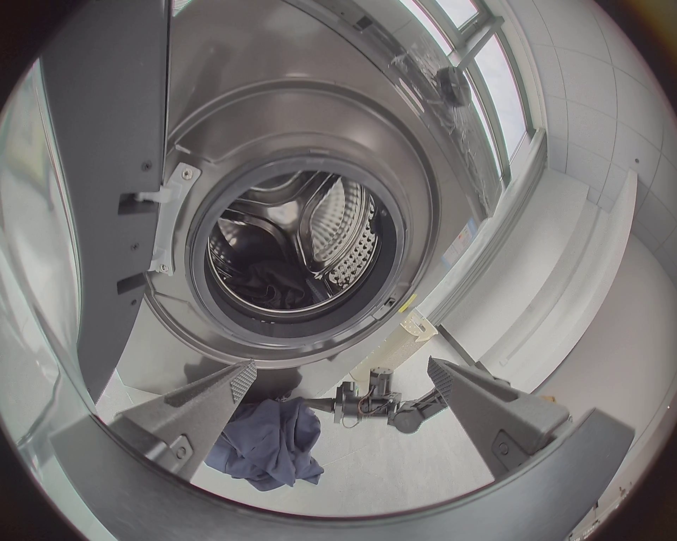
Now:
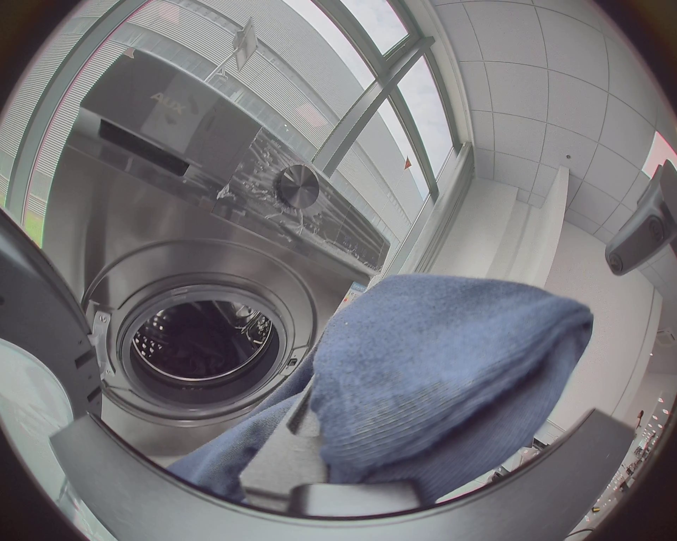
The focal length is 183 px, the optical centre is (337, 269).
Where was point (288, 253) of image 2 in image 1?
[436, 151]
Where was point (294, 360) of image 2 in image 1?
[392, 300]
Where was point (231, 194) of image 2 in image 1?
[404, 64]
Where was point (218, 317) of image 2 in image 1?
[294, 257]
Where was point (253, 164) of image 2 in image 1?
[424, 50]
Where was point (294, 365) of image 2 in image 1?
[390, 306]
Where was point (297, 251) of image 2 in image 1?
[443, 152]
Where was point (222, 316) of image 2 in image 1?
[298, 256]
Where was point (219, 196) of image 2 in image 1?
[393, 61]
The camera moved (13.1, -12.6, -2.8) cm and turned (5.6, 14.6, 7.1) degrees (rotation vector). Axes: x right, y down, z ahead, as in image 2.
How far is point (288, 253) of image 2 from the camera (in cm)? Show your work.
Same point in image 1: (436, 151)
Lens distortion: too large to triangulate
Depth: about 27.0 cm
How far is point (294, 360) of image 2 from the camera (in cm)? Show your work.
Same point in image 1: (392, 300)
Lens distortion: too large to triangulate
Depth: about 40.8 cm
